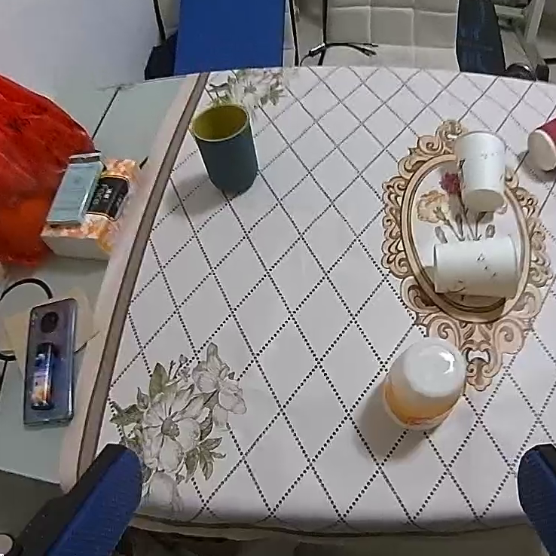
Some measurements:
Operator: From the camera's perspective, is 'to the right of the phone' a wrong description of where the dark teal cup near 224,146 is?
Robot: no
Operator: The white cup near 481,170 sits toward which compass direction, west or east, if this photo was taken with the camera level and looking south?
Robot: west
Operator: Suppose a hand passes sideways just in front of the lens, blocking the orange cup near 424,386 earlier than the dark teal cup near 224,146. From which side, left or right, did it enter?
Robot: right
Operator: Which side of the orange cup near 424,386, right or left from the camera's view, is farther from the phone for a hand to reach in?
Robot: right
